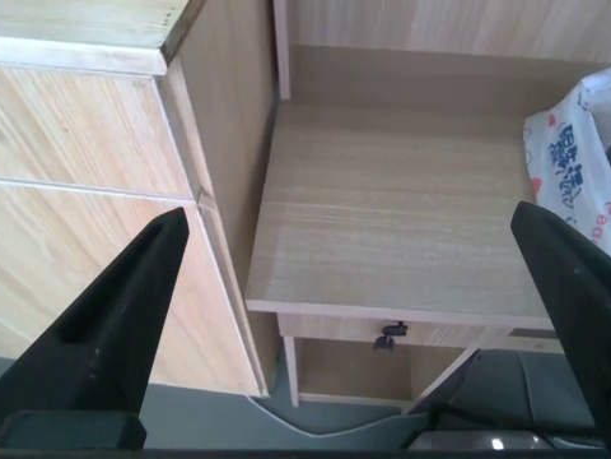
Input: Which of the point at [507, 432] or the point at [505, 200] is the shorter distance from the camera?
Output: The point at [505, 200] is closest.
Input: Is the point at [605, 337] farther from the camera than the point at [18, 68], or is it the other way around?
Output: I'd go with the point at [18, 68].
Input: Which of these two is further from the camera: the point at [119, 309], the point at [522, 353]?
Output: The point at [522, 353] is more distant.
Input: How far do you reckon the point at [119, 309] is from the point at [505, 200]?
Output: ~53.4 cm
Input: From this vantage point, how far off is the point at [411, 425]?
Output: Approximately 103.2 cm.
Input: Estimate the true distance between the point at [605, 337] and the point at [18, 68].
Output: My estimate is 34.8 cm.
